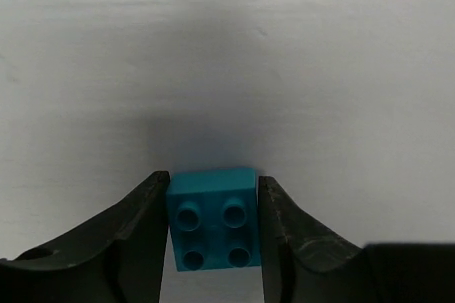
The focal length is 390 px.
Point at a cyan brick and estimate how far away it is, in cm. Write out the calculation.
Pixel: (214, 231)
Opposite edges: (210, 170), (218, 268)
Span in pixels = sqrt((218 - 210)^2 + (268 - 170)^2) = 98 px
Actual span ≈ 3.5 cm
Depth = focal length * actual span / span in pixels = 390 * 3.5 / 98 = 13.9 cm
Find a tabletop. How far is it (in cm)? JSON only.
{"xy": [236, 16], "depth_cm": 13.6}
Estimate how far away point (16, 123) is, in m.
0.141
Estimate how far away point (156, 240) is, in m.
0.119
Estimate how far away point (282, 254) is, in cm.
7.9
